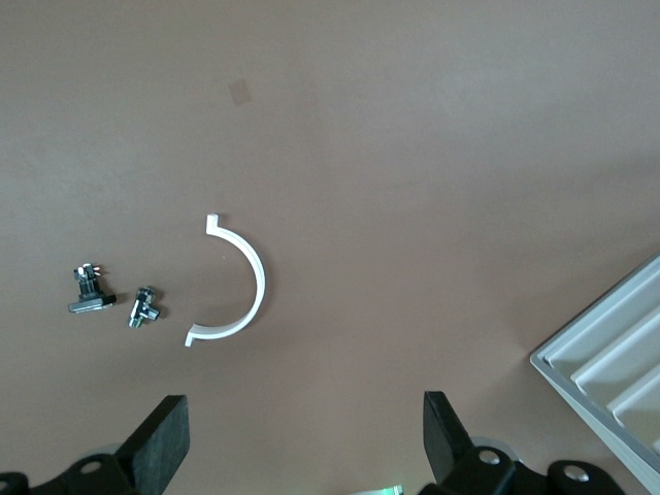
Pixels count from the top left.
- What is the distance between the camera and the spot at (67, 164)?
- 21.2 inches.
- Do you think the spot at (623, 442) or the spot at (131, 73) is closer to the camera?
- The spot at (623, 442).
- What's the depth of the spot at (168, 380) in this frame?
- 23.7 inches.
- How far back from the lens is the spot at (357, 30)?
- 19.9 inches.
- Can you measure the spot at (168, 380) to the spot at (131, 73)?
- 17.1 inches.
- Tell me the distance from the camera to the spot at (134, 256).
- 22.2 inches.
